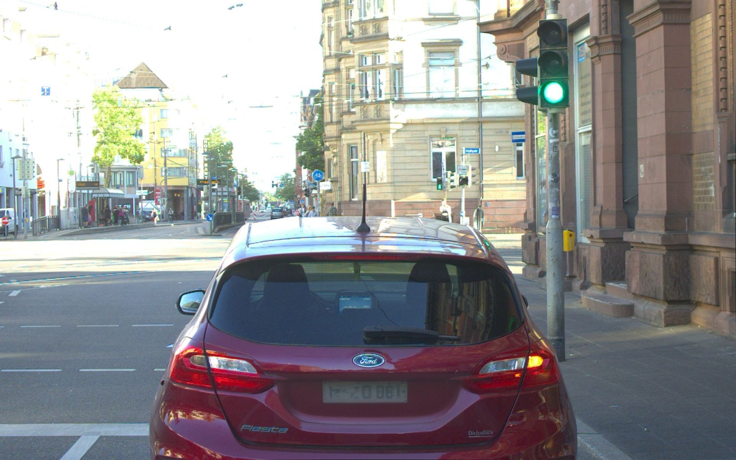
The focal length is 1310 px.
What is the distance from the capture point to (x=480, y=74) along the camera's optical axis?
204 feet

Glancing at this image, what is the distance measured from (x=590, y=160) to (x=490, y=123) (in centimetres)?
4300

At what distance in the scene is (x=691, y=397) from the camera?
9.73 meters

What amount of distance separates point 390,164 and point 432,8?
764 cm

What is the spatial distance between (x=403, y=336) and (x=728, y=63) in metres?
9.68

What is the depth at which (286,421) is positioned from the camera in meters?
4.69

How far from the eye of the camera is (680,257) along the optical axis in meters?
14.3

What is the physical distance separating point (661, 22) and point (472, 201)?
4766 centimetres

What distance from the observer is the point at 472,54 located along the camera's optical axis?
6229cm

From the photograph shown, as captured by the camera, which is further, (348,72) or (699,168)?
(348,72)

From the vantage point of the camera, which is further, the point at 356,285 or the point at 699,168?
the point at 699,168

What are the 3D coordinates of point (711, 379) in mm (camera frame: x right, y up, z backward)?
(2815, -1243, -10678)

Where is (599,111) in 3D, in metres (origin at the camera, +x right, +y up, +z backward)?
(3.38, 1.63, -18.96)

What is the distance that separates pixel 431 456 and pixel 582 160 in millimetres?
15377

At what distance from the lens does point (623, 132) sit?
56.1 ft

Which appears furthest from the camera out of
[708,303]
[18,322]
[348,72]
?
[348,72]

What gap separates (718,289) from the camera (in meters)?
13.7

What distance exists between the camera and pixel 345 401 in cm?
470

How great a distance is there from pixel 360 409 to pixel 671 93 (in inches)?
419

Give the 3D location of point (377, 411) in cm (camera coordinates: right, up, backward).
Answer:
(4, -65, -465)

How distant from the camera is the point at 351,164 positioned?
77362 millimetres

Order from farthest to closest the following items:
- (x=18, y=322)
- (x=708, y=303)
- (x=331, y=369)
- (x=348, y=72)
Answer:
(x=348, y=72) > (x=18, y=322) > (x=708, y=303) > (x=331, y=369)

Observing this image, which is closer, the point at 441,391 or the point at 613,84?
the point at 441,391
